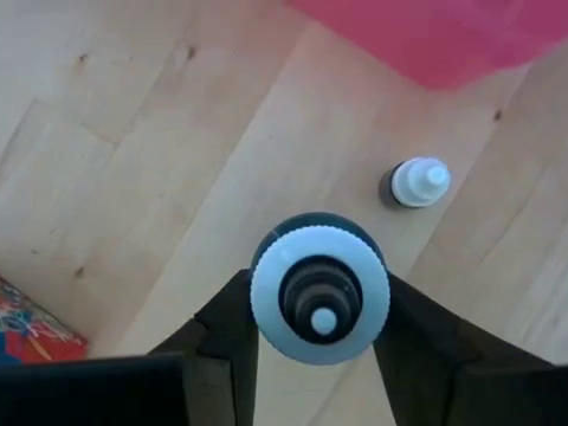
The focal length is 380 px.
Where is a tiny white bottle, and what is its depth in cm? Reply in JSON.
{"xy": [417, 184], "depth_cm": 12.9}
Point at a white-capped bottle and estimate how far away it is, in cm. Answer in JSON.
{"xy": [320, 288], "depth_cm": 7.0}
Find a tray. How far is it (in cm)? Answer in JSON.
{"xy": [454, 34], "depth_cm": 11.6}
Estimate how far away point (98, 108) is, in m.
0.174
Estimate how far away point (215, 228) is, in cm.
17.1
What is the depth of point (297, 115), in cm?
17.0
